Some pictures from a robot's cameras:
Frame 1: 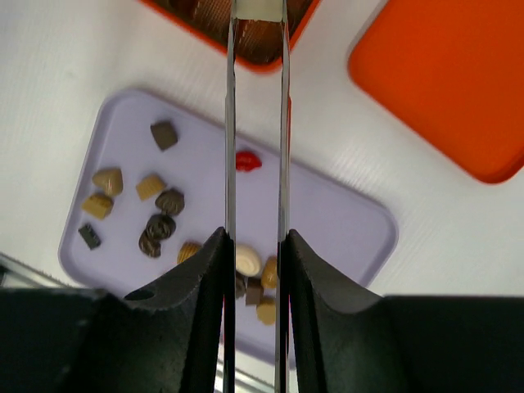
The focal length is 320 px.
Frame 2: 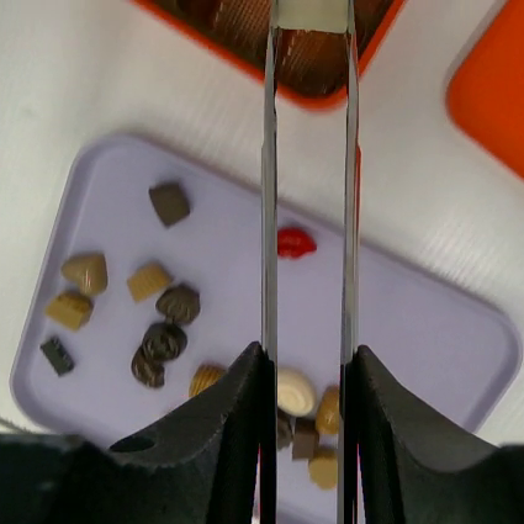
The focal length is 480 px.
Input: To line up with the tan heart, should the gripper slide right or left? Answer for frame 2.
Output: left
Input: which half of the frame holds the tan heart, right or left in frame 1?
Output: left
